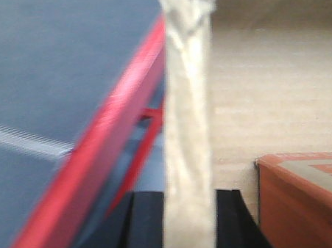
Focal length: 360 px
farther target (the point at (176, 190), the carton near (302, 83)): The carton near (302, 83)
depth reading for the point at (49, 77): 23.4 inches
the point at (164, 227) depth estimate: 3.1 inches
